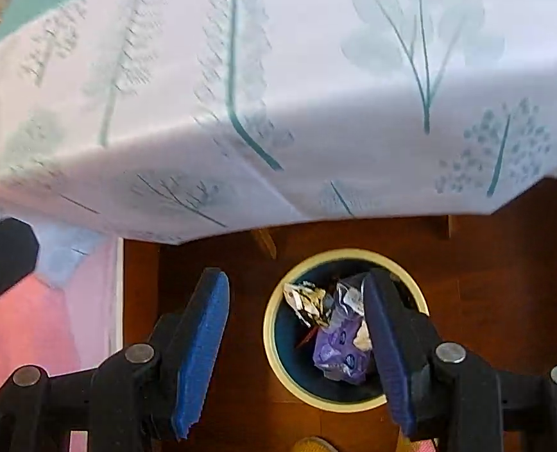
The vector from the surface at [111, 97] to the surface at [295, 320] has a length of 46 centimetres.
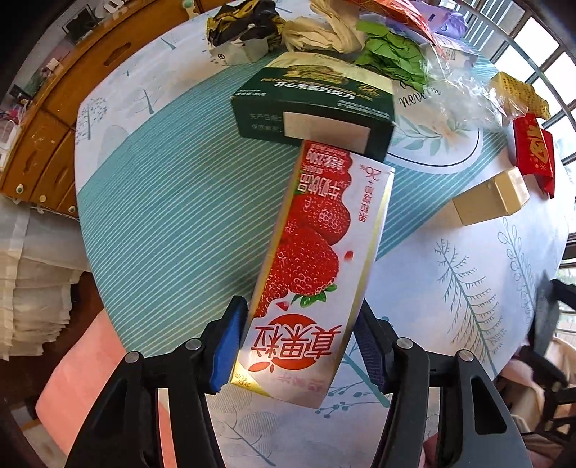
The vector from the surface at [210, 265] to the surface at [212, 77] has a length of 19 centimetres.
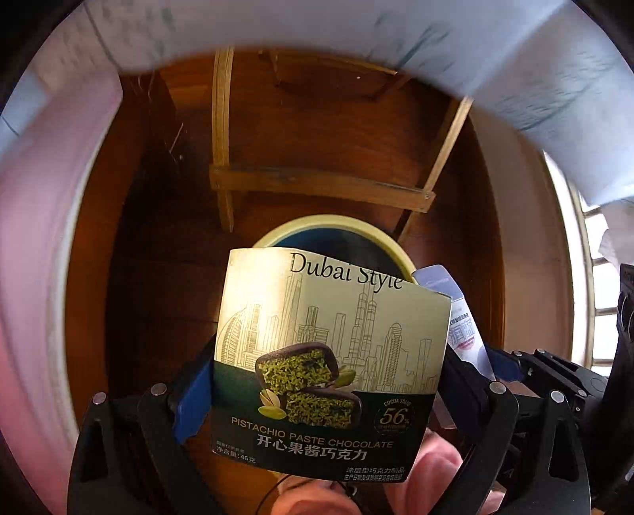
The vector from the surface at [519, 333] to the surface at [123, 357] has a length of 98 centimetres.
